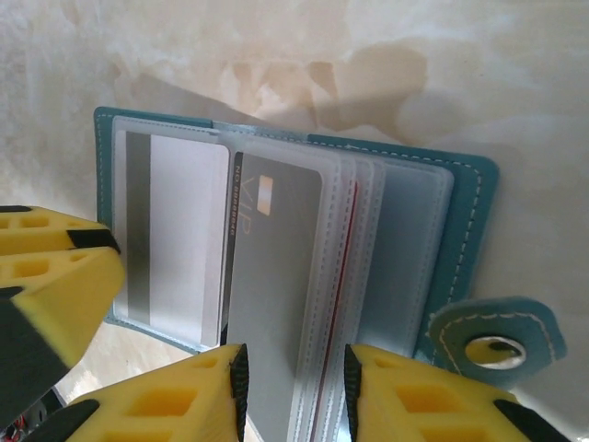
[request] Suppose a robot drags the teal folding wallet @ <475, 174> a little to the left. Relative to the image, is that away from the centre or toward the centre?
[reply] toward the centre
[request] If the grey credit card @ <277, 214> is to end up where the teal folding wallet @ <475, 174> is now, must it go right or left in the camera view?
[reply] right
